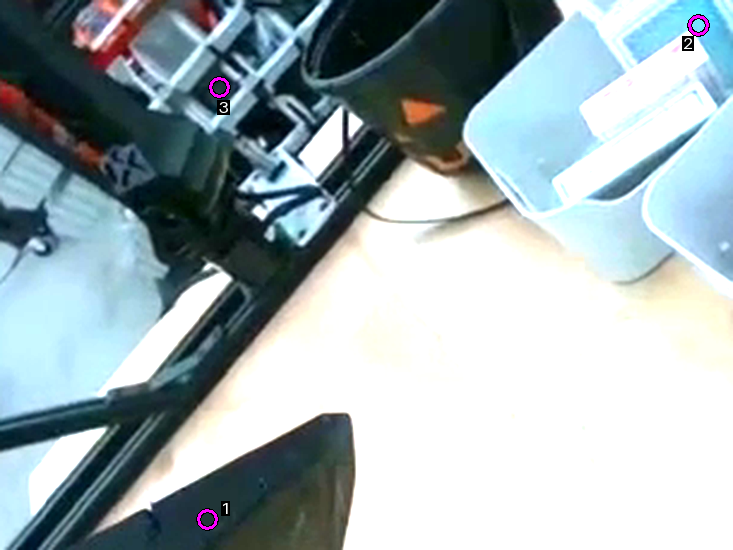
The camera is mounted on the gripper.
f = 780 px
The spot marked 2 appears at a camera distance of forty centimetres.
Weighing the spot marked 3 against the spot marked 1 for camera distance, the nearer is the spot marked 1.
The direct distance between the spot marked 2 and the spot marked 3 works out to one hundred ninety-nine centimetres.
